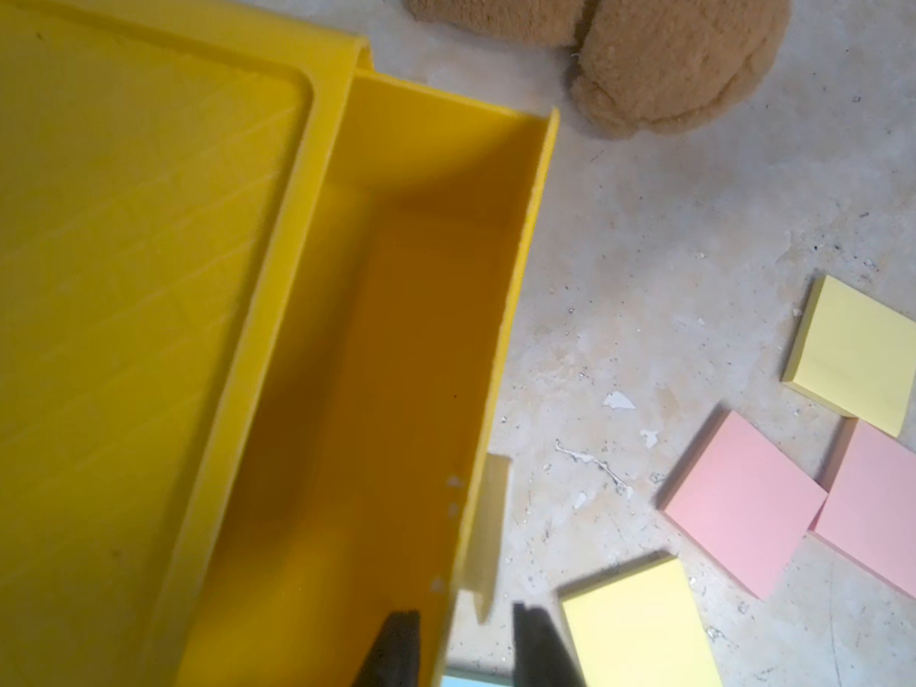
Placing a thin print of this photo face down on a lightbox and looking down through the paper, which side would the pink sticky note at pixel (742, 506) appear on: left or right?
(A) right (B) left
B

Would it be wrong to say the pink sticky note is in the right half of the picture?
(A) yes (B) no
B

